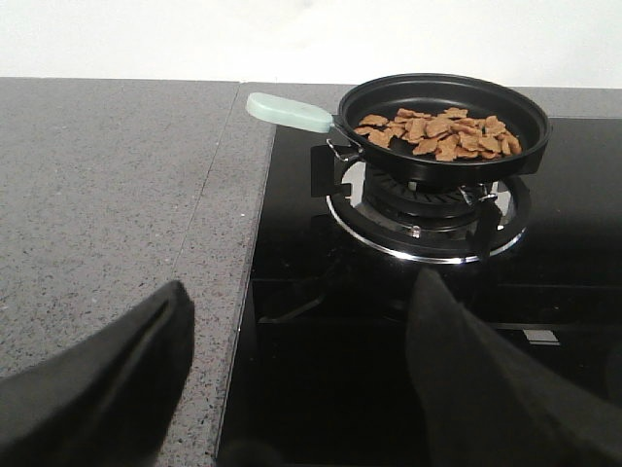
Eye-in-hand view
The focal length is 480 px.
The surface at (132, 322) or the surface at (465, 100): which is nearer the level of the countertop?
surface at (465, 100)
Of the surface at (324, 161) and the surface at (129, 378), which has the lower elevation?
surface at (324, 161)
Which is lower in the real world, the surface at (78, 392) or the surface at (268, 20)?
surface at (268, 20)
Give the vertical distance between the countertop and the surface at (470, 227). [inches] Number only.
0.8
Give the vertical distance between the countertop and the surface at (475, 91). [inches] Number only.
3.3
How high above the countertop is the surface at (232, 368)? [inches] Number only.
0.0
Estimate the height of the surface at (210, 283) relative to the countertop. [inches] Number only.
0.0
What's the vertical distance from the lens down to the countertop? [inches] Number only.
10.4
